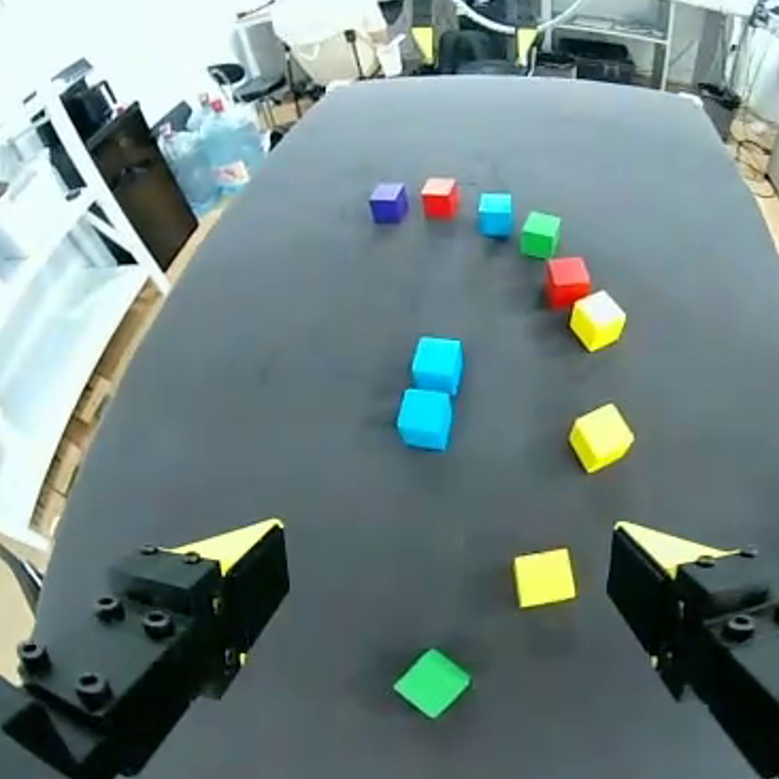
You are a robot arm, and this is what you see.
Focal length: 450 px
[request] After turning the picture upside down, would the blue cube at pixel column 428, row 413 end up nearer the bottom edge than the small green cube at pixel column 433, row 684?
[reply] yes
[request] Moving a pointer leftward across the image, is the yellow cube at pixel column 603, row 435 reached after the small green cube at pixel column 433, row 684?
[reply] no
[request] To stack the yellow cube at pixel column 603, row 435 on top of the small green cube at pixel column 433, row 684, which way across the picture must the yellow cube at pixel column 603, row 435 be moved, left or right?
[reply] left
